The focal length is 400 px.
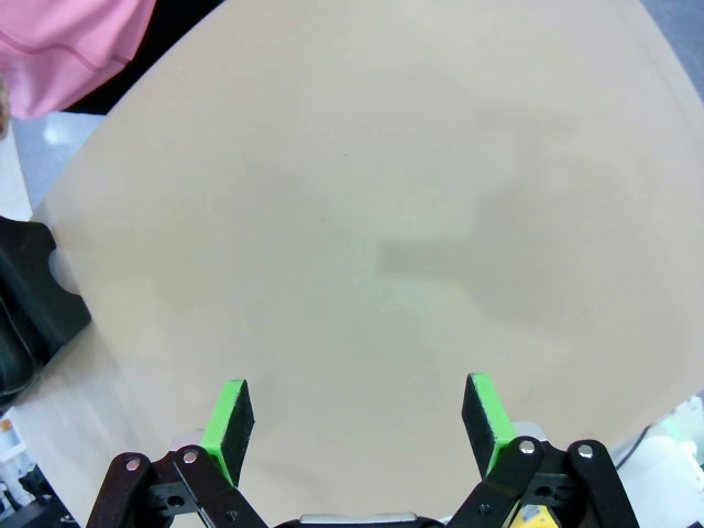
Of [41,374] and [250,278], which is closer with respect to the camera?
[250,278]

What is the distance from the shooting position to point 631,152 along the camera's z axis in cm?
27.4

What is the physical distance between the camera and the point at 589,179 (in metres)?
0.289

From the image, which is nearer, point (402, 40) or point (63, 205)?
point (402, 40)

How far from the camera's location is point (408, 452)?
14.61 inches

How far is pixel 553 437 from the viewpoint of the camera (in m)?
0.332

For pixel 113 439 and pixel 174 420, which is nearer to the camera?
pixel 174 420

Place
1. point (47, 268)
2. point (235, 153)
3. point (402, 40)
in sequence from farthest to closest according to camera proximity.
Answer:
point (47, 268) > point (235, 153) > point (402, 40)

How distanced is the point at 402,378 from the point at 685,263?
0.294 meters

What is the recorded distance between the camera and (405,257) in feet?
1.115

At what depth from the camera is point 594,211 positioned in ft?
0.960

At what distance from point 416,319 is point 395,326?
0.020 m

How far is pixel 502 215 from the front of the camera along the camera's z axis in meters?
0.314

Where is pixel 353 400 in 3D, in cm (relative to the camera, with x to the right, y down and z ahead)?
(0.2, 12.5, 37.5)

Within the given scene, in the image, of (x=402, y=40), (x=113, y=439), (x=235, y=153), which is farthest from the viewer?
(x=113, y=439)

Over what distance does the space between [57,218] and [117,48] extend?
25.2cm

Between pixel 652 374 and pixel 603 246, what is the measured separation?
141 mm

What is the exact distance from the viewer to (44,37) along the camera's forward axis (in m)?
0.333

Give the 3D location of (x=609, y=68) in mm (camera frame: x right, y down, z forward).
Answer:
(226, -179, 265)

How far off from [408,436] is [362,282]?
160 millimetres

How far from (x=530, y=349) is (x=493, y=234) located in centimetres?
10.8

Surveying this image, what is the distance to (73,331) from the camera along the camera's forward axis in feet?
1.353

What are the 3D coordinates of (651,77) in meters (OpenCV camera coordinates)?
(0.270, -0.176, 0.254)
